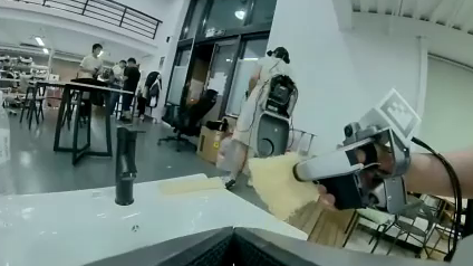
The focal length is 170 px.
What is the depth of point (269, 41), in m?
2.628
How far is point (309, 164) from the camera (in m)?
0.196
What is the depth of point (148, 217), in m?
0.355
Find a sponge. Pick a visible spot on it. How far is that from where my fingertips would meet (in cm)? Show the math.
Where the fingertips would meet: at (245, 223), depth ≈ 11.0 cm
Sponge: at (281, 191), depth ≈ 19.7 cm
Ahead = object depth - fingertip depth = 19.7 - 11.0 = 8.7 cm
Right of the fingertips ≈ 5.1 cm
Down from the fingertips ≈ 0.2 cm
Distance = √(ahead² + right² + down²) = √(8.7² + 5.1² + 0.2²) = 10.1 cm
